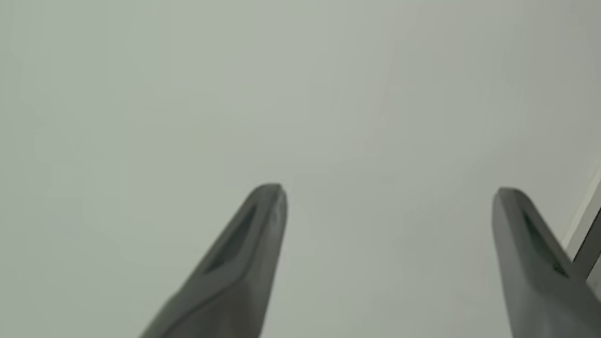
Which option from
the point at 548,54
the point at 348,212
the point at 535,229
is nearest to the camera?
the point at 535,229

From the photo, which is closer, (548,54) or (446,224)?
(548,54)

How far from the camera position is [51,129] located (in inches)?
28.43

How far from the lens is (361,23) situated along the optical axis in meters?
0.618

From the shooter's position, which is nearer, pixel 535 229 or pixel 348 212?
pixel 535 229

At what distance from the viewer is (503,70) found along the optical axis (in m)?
0.633

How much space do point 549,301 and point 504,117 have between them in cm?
64.1

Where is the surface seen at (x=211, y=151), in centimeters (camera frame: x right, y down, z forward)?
(-11.6, -2.3, 72.4)

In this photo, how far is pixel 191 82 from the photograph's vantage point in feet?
2.212

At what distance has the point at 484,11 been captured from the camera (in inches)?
23.49

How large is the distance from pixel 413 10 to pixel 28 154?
525 millimetres

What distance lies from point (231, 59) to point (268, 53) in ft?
0.151

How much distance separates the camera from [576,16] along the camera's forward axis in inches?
23.19

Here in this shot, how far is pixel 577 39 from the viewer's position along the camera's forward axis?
23.77 inches

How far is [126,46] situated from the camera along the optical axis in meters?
0.657

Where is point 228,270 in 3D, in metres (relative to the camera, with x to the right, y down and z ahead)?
(-0.012, 0.017, 0.089)

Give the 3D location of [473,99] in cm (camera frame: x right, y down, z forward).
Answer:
(22.1, -9.1, 65.6)

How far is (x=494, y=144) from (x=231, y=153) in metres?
0.356

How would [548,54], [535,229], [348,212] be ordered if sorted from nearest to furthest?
1. [535,229]
2. [548,54]
3. [348,212]

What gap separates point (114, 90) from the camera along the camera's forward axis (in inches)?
27.09

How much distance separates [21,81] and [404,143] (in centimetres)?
47.4

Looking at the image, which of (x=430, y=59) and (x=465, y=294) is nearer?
(x=430, y=59)

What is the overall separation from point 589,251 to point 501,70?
1.151 ft
